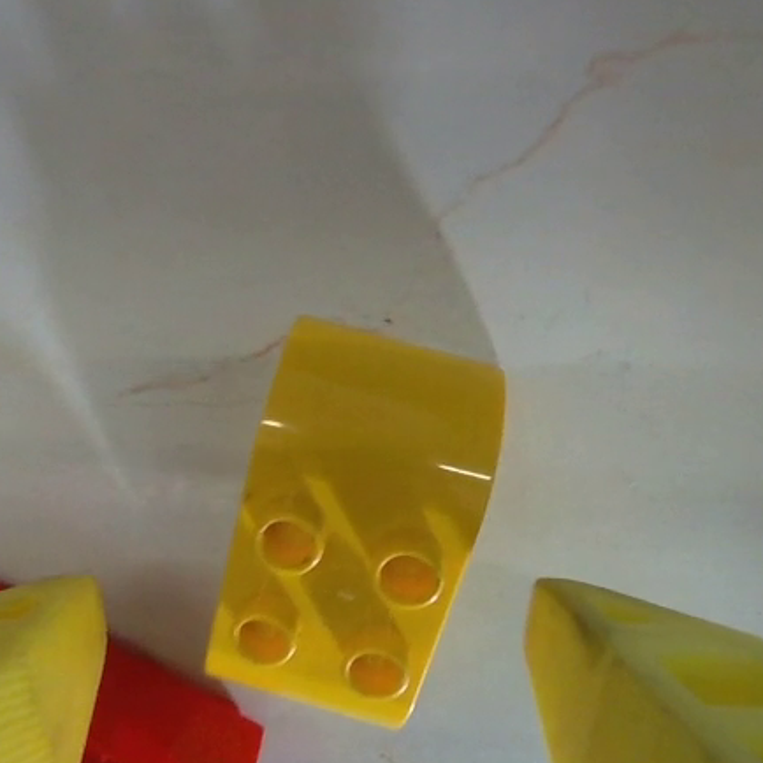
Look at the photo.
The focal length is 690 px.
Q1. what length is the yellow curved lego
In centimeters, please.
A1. Estimated 5.3 cm.

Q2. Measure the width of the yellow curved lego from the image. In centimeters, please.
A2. About 3.1 cm.

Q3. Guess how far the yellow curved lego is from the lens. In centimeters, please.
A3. About 9.0 cm from the camera.

